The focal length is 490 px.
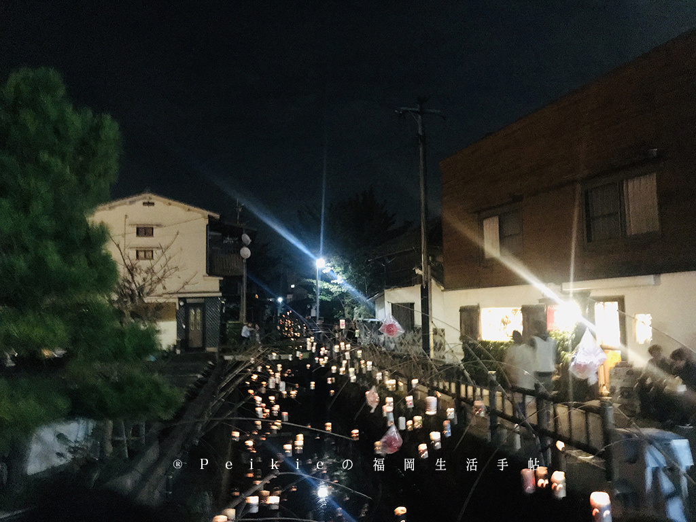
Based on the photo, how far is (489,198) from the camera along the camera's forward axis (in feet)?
49.9

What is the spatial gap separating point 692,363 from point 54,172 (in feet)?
26.3

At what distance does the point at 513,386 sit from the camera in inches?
290

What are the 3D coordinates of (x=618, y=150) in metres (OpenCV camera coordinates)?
(5.95, -2.43, 10.73)

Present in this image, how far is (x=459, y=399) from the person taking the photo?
9.15 m

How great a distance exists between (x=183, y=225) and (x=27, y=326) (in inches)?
941

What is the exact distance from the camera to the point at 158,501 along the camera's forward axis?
712 centimetres

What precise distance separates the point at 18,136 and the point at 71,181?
45 cm

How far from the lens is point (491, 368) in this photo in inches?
508

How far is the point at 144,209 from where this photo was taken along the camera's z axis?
83.7 feet

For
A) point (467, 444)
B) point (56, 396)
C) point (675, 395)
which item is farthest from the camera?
point (467, 444)

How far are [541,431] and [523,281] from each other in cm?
788

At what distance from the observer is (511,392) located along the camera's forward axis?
718cm

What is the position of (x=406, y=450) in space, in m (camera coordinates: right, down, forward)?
(1.25, 4.07, 10.52)

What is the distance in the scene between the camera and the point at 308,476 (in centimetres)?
1073

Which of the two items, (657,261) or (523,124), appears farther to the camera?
(523,124)

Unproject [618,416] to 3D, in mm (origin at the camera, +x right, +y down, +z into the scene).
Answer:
(4142, 2375, 7473)

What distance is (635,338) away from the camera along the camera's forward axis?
10.2 meters

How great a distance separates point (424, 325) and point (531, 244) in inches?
190

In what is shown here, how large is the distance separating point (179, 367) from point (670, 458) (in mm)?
16131

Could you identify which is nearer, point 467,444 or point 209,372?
point 467,444

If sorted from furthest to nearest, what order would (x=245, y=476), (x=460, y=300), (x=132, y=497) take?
1. (x=460, y=300)
2. (x=245, y=476)
3. (x=132, y=497)

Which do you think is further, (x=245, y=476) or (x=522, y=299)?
(x=522, y=299)
